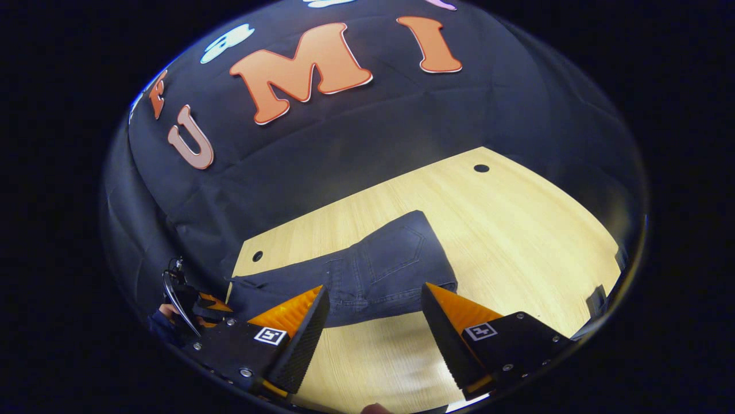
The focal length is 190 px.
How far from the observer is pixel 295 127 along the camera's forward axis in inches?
17.69

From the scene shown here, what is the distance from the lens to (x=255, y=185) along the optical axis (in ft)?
1.830

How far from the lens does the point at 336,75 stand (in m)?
0.351

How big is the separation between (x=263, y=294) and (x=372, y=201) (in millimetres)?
452

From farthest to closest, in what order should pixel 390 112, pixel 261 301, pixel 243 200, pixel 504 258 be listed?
pixel 243 200
pixel 390 112
pixel 261 301
pixel 504 258

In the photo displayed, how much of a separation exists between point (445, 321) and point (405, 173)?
59.1 centimetres

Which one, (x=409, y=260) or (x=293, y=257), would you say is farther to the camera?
(x=293, y=257)

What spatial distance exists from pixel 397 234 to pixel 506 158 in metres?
0.525

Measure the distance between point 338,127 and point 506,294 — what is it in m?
0.602

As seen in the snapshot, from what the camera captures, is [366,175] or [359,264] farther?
[366,175]

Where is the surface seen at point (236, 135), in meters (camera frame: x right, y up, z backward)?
(-0.411, 0.268, -0.414)

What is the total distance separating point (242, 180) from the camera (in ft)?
1.754

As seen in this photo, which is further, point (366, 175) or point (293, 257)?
point (366, 175)

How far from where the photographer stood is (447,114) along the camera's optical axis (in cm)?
48.0

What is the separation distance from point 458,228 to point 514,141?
57.5cm

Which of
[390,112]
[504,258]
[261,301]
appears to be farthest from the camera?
[390,112]

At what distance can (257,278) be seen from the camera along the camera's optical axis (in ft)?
1.476

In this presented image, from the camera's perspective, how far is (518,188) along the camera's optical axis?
1.247 ft

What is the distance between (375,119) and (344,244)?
1.344 feet

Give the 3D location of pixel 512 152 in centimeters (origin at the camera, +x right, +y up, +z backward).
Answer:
(60.2, 28.2, -55.5)

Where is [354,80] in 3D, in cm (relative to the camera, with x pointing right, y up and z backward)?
(-3.9, 39.8, -37.4)

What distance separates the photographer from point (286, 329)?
77 millimetres

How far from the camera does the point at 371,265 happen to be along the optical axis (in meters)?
0.314
